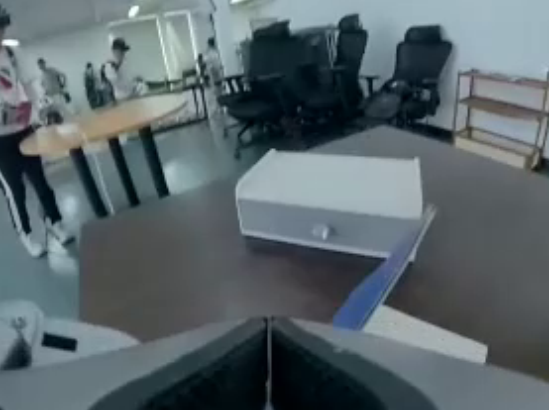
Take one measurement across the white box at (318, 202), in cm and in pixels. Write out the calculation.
True span ≈ 25.0 cm
Edge pixels: (236, 198), (423, 209)
Apparent span = √((423 - 236)² + (209 - 198)²) = 187 px
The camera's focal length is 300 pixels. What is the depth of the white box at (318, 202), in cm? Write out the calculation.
Distance = focal length · true span / apparent span = 300 · 25.0 / 187 = 40.1 cm
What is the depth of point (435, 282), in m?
0.32
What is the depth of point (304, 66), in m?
2.64
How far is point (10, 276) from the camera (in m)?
1.62
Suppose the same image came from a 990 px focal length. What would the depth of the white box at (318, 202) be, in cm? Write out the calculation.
Distance = focal length · true span / apparent span = 990 · 25.0 / 187 = 132.4 cm
